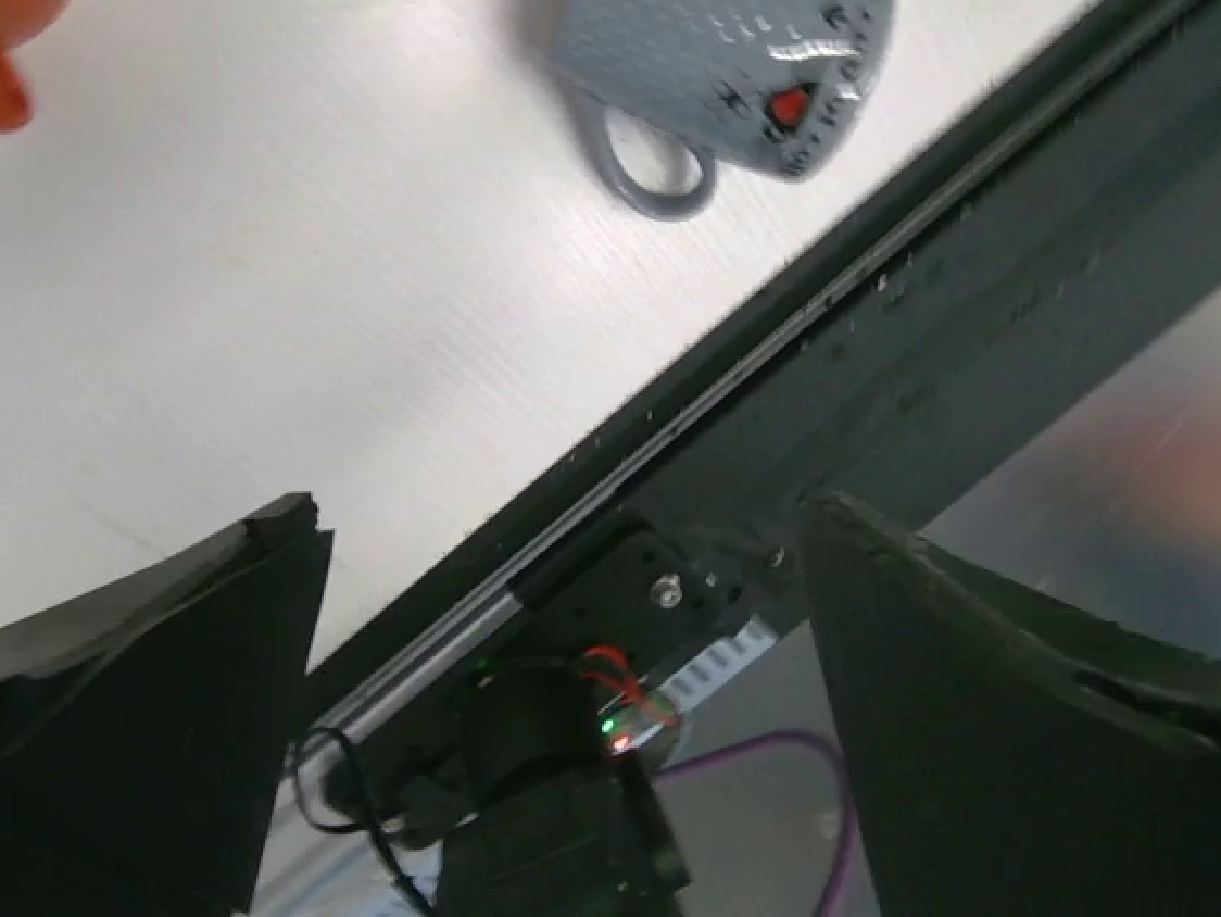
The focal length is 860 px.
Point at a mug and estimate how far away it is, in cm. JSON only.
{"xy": [728, 31], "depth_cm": 23.0}
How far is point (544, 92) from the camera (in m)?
0.283
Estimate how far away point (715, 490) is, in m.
0.376
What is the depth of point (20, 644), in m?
0.082
